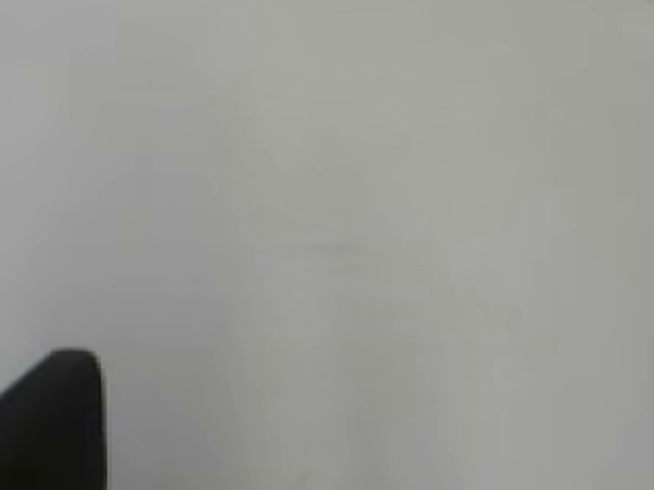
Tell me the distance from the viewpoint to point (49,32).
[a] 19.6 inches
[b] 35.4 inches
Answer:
a
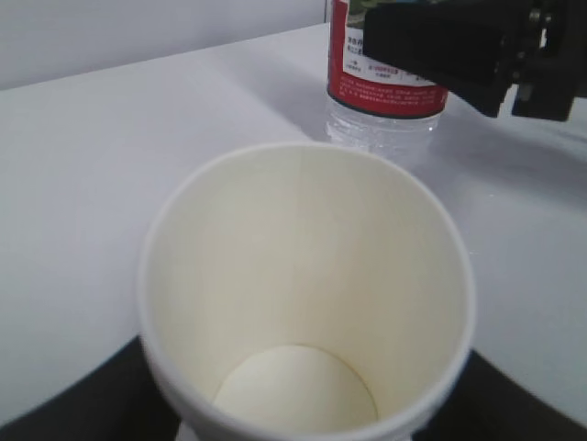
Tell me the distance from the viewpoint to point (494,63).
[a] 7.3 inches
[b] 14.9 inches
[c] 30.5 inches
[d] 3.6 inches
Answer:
a
